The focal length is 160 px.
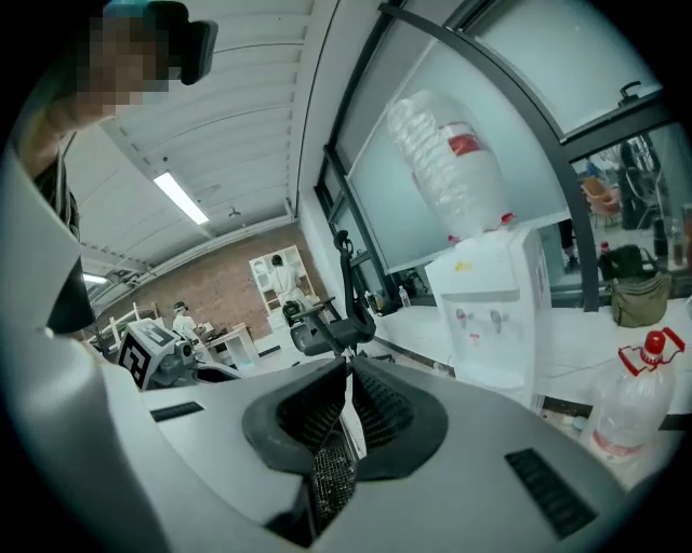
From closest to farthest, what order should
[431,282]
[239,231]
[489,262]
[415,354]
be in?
[489,262]
[431,282]
[415,354]
[239,231]

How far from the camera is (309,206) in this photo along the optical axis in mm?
2593

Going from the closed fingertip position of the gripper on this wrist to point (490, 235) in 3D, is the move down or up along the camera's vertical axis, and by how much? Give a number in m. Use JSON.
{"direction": "up", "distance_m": 0.157}

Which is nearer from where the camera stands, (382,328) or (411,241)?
(411,241)

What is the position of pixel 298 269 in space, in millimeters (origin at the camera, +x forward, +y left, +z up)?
(3228, 1049, 161)

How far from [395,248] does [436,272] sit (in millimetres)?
1164

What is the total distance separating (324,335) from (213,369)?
92.6 centimetres

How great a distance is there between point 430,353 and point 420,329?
0.201 meters

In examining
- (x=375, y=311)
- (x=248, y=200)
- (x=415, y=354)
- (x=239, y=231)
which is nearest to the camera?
(x=415, y=354)

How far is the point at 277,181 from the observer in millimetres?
2405

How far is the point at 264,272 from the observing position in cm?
294.0

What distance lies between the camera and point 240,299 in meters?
2.946

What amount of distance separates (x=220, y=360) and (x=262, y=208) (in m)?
3.159

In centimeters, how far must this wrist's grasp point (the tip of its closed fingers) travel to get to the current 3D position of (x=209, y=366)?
24.3

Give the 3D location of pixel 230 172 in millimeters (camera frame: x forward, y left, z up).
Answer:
(1719, 1648, 1451)

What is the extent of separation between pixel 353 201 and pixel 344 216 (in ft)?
1.533

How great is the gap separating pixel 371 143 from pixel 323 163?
1137 mm

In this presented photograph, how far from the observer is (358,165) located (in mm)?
1529

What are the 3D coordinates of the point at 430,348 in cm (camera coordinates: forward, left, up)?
(105.4, -57.7, -51.2)

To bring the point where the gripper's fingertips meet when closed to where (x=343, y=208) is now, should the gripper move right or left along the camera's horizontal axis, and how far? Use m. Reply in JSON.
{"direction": "left", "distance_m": 0.095}

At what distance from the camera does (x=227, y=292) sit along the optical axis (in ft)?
9.438

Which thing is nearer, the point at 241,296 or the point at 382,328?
the point at 382,328

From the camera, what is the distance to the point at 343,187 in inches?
70.14

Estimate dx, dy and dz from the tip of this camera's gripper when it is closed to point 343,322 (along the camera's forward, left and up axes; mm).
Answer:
(1313, 58, -348)

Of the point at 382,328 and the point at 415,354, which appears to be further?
the point at 382,328

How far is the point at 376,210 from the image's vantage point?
1.585m

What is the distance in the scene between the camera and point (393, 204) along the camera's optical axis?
53.34 inches
